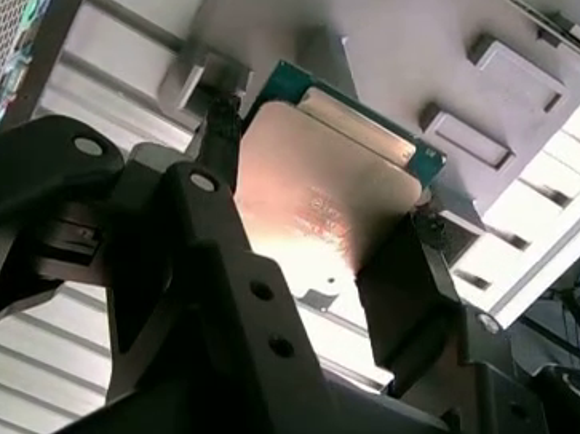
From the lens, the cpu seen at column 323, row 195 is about 6 in away.
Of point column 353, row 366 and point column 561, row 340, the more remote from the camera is point column 561, row 340.
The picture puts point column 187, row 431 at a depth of 3 in.
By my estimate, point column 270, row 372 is 3 in from the camera.
